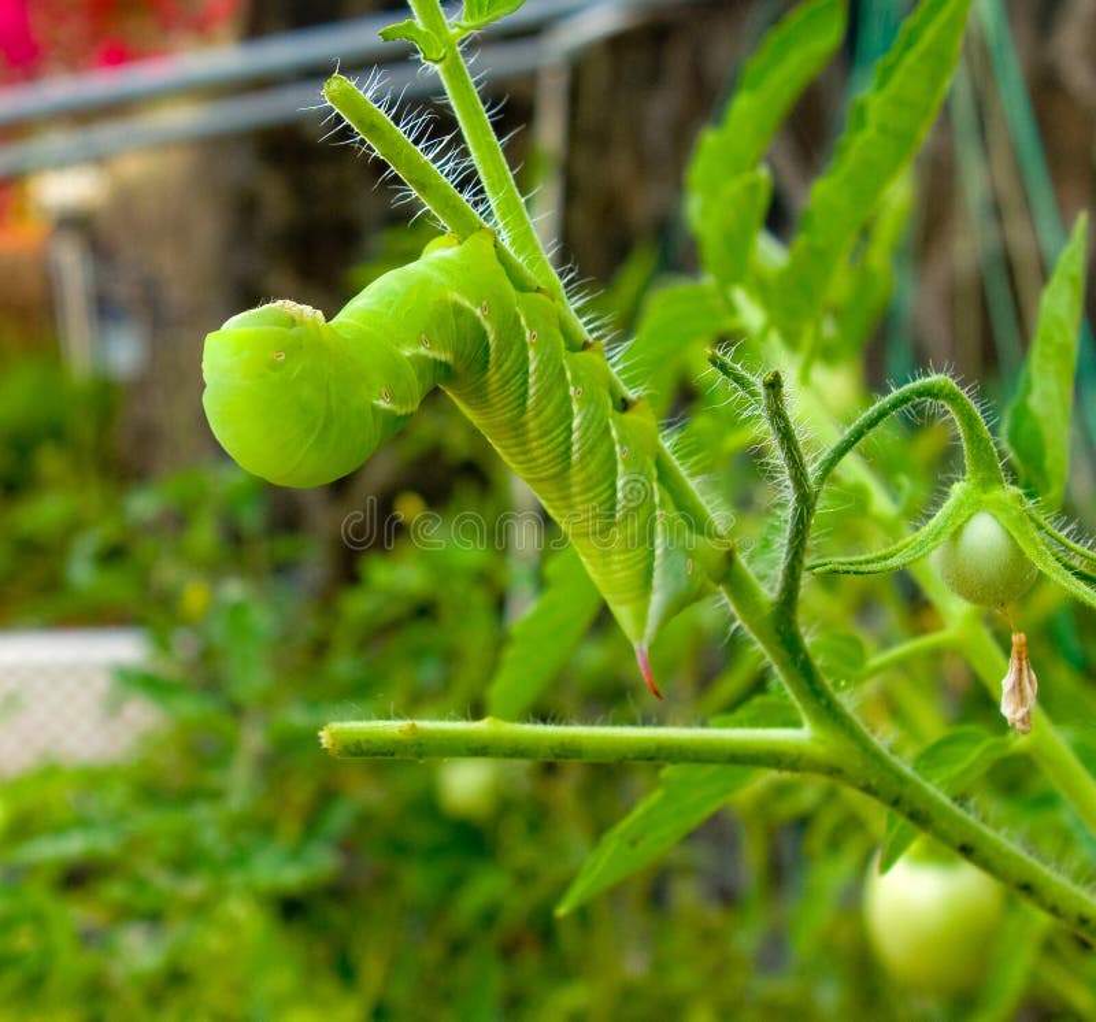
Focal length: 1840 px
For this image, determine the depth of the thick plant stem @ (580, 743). 15.5 cm
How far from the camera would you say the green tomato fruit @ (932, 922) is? 29.5 cm
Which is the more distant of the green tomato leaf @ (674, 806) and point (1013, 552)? The green tomato leaf @ (674, 806)
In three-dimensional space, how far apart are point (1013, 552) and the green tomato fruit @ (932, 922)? 15.2 cm
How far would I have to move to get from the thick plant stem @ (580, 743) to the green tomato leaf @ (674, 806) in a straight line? 3.5 cm
